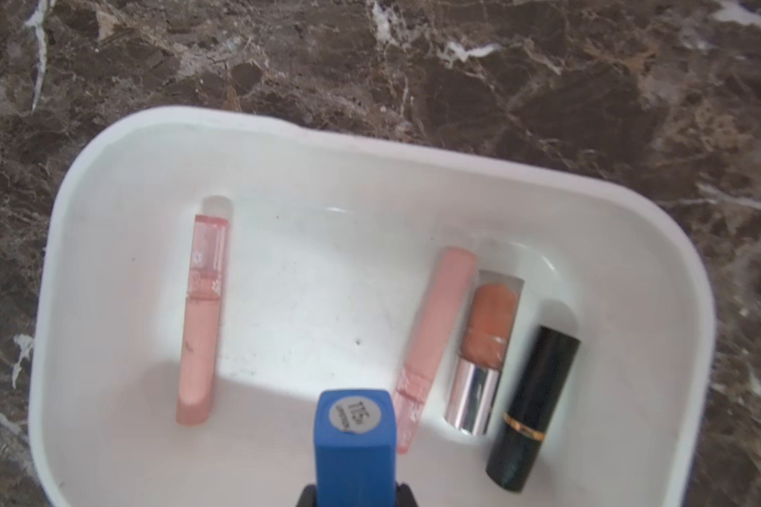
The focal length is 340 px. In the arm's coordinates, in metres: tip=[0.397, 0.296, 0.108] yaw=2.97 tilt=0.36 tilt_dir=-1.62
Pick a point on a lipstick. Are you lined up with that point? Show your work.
Lipstick: pixel (354, 447)
Spot straight below the gripper: (354, 473)
Error right in the picture ≈ 0.001 m
Error up in the picture ≈ 0.018 m
Picture right, in the arm's axes = (cos(yaw), sin(yaw)) = (cos(2.97), sin(2.97)) = (-0.985, 0.171)
Picture up, in the arm's axes = (-sin(yaw), cos(yaw)) = (-0.171, -0.985)
Move = error right × picture right + error up × picture up = 0.001 × (-0.985, 0.171) + 0.018 × (-0.171, -0.985) = (-0.004, -0.018) m
Goal = tip + move = (0.397, 0.296) + (-0.004, -0.018) = (0.393, 0.278) m
Distance to move = √((-0.004)² + (-0.018)²) = 0.018 m
Lined up (within 0.02 m)? 0.018 < 0.02, so yes
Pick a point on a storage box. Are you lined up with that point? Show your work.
Storage box: pixel (396, 151)
Spot straight below the gripper: (354, 473)
Error right in the picture ≈ 0.012 m
Error up in the picture ≈ 0.089 m
Picture right, in the arm's axes = (cos(yaw), sin(yaw)) = (cos(2.97), sin(2.97)) = (-0.985, 0.171)
Picture up, in the arm's axes = (-sin(yaw), cos(yaw)) = (-0.171, -0.985)
Move = error right × picture right + error up × picture up = 0.012 × (-0.985, 0.171) + 0.089 × (-0.171, -0.985) = (-0.027, -0.086) m
Goal = tip + move = (0.397, 0.296) + (-0.027, -0.086) = (0.370, 0.210) m
Distance to move = √((-0.027)² + (-0.086)²) = 0.090 m
Lined up (within 0.02 m)? 0.090 ≥ 0.02, so no
